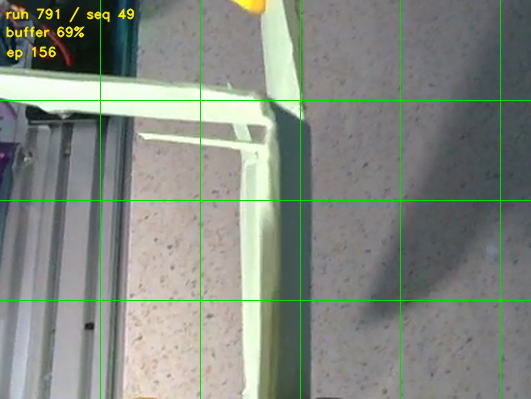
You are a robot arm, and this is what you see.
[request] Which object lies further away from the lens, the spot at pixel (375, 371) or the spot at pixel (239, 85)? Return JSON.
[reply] {"estimate": "spot at pixel (239, 85)"}
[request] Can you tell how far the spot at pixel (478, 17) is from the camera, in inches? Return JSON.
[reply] {"estimate_in": 21.2}
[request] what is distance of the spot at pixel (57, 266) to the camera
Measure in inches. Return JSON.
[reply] {"estimate_in": 17.6}
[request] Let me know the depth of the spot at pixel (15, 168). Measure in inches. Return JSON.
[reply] {"estimate_in": 18.6}
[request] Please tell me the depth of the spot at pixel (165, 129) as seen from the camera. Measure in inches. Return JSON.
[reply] {"estimate_in": 19.4}
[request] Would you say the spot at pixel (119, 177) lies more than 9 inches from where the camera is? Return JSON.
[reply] {"estimate": true}
